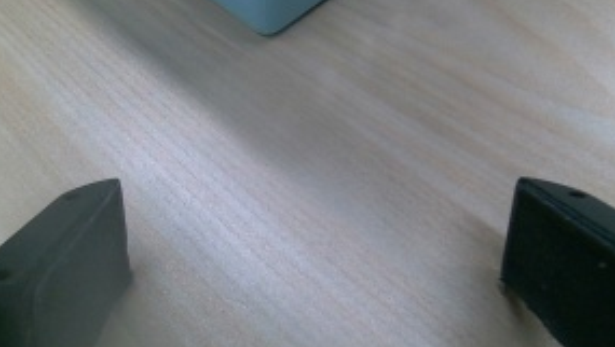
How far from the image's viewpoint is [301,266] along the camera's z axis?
13.5 centimetres

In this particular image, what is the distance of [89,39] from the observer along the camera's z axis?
17.1 centimetres

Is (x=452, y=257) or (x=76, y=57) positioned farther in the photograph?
(x=76, y=57)

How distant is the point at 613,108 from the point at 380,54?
0.08 metres

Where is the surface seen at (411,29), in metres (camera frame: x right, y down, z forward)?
(0.038, -0.054, 0.179)

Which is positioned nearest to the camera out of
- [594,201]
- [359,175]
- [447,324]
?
[594,201]

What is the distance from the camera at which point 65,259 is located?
7.2 centimetres

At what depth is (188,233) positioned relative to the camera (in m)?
0.14

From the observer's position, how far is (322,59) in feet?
0.56

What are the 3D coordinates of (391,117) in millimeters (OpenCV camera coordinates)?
(28, -19, 160)

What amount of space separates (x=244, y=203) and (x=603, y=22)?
15.1 centimetres

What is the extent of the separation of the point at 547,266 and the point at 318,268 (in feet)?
0.20

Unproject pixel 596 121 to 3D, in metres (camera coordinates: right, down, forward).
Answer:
(0.096, -0.017, 0.163)

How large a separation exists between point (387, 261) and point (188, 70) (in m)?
0.10

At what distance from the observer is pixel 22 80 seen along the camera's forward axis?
161 millimetres

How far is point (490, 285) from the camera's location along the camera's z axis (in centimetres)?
13.5

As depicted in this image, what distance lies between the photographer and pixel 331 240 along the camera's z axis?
0.14 m

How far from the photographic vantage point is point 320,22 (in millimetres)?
180

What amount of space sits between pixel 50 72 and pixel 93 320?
11.6 centimetres

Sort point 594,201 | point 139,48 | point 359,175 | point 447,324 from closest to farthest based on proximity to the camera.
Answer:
point 594,201 < point 447,324 < point 359,175 < point 139,48

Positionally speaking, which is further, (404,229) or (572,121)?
(572,121)

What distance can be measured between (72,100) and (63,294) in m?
0.11
